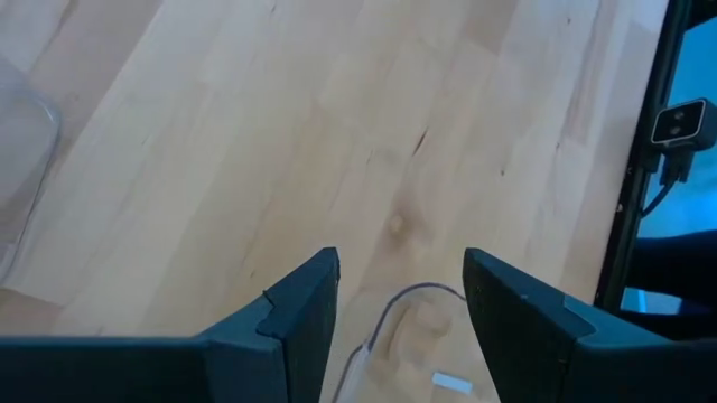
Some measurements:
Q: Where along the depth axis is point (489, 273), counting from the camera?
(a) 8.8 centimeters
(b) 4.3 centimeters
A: (a) 8.8 centimeters
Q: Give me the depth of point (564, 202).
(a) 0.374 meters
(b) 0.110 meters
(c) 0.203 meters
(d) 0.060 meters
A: (a) 0.374 meters
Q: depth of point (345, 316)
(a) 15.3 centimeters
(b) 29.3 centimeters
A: (b) 29.3 centimeters
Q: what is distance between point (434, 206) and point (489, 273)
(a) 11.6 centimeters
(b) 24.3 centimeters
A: (b) 24.3 centimeters
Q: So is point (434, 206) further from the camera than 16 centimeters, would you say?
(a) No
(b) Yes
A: (b) Yes
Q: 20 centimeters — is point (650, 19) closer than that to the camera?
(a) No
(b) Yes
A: (a) No
